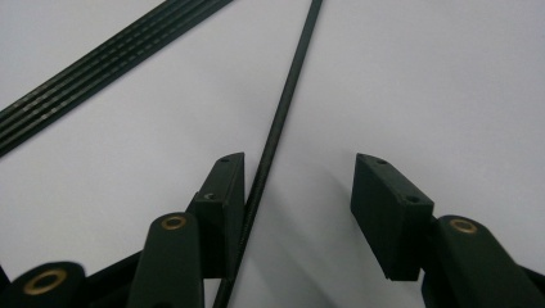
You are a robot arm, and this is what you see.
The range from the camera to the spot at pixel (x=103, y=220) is 113 mm.
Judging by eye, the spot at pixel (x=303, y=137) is 123 mm from the camera.
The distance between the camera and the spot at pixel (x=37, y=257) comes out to 109 mm.
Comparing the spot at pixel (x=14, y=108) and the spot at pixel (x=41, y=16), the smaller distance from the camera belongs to the spot at pixel (x=14, y=108).
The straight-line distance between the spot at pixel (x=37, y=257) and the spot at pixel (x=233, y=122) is 94 mm.
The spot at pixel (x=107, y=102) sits 134 mm from the camera.
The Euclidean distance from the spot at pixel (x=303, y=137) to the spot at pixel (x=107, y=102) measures 95 mm.
